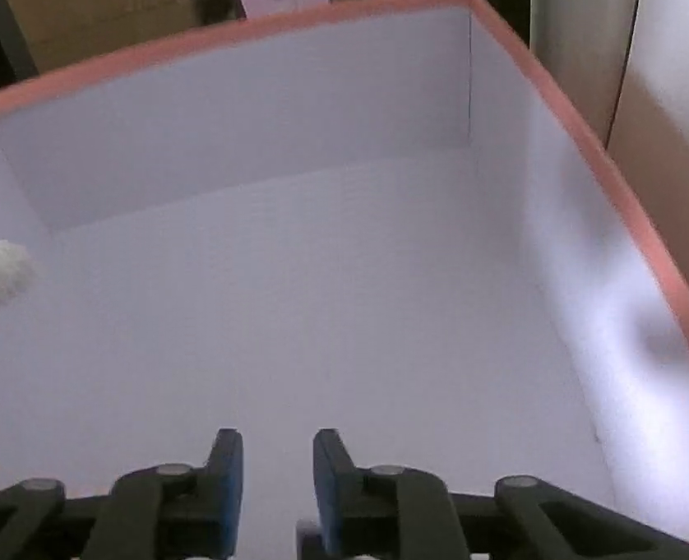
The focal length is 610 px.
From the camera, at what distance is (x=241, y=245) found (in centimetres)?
36.3

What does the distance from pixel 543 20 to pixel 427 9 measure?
0.289 ft

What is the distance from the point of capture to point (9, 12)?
0.306 m

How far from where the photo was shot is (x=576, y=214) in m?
0.261

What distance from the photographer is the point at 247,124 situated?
363 millimetres

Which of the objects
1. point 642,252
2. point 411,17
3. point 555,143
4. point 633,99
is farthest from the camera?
point 411,17

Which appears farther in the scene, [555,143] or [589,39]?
[589,39]

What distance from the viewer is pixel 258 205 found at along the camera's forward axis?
0.383m

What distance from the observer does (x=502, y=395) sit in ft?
0.945

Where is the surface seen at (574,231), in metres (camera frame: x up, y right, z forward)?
(0.023, 0.107, 0.267)

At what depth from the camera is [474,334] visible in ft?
1.016

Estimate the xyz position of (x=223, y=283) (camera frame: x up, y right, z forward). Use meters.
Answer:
(-0.002, -0.070, 0.347)

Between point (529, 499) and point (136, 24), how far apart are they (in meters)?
0.965

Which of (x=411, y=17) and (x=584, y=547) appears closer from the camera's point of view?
(x=584, y=547)

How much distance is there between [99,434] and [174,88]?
0.658 feet

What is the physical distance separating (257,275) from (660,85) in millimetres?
246

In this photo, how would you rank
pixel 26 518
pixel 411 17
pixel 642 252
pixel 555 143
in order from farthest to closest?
pixel 411 17
pixel 555 143
pixel 642 252
pixel 26 518

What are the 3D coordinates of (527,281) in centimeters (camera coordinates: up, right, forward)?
(0.0, 10.1, 32.6)

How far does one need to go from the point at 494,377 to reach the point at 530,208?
9.3 centimetres

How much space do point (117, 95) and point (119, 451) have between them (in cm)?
20.2

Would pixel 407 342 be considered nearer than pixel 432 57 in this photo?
Yes

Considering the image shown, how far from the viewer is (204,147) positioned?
0.370 metres

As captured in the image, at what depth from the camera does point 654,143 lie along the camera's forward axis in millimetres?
290
